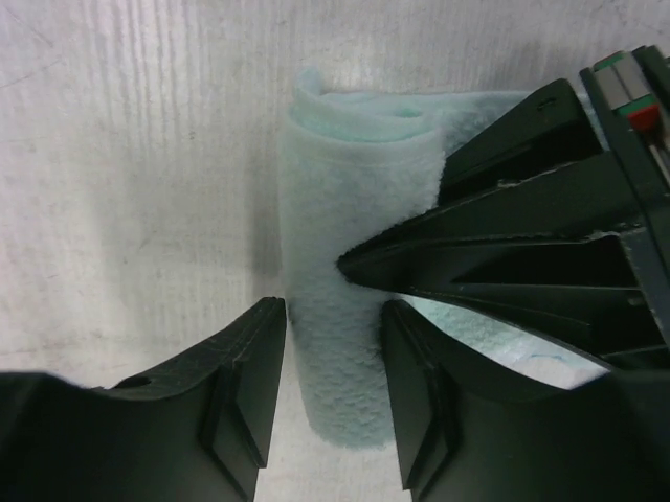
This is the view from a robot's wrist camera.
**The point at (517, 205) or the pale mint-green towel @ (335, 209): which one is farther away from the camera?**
The pale mint-green towel @ (335, 209).

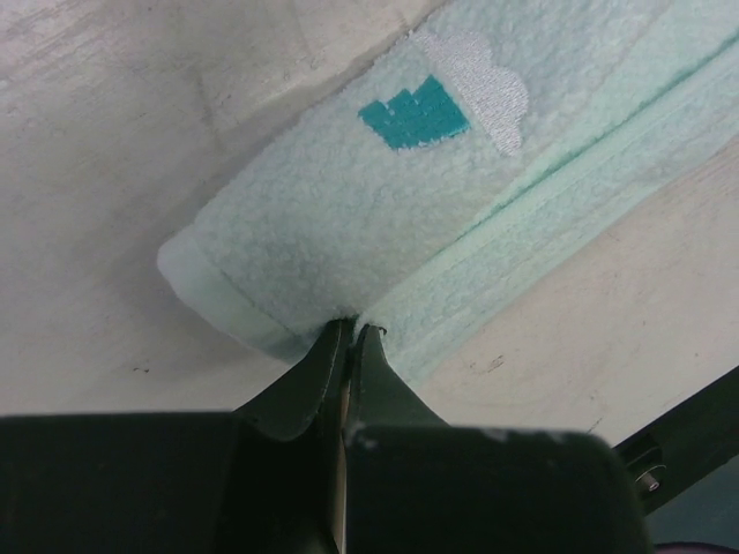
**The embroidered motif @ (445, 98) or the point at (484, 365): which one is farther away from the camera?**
The point at (484, 365).

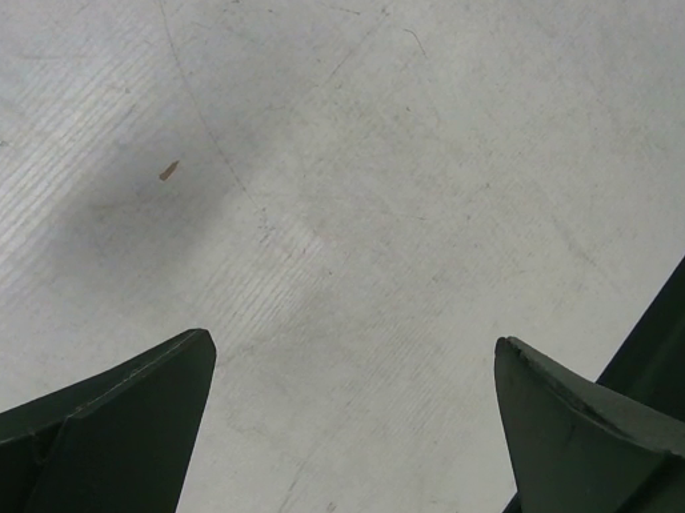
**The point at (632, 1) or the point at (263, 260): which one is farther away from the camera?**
The point at (632, 1).

